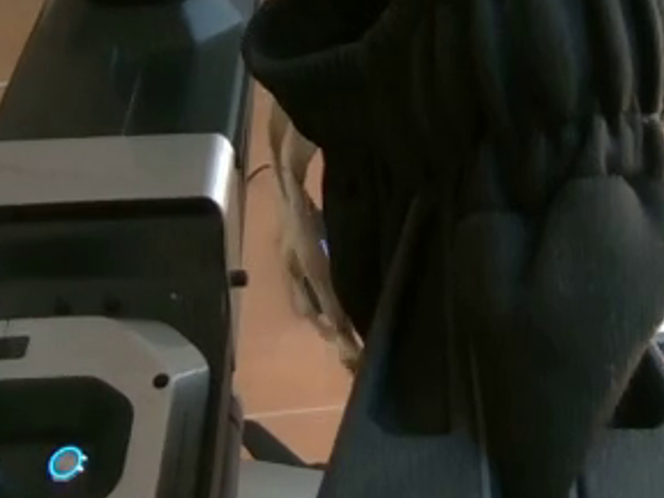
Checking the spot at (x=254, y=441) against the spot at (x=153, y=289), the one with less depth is the spot at (x=153, y=289).
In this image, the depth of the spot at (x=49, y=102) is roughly 19.3 inches.
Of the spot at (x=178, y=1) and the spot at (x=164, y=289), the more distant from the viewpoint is the spot at (x=178, y=1).
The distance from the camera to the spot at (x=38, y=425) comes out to 15.2 inches.
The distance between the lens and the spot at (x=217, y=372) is 15.7 inches.
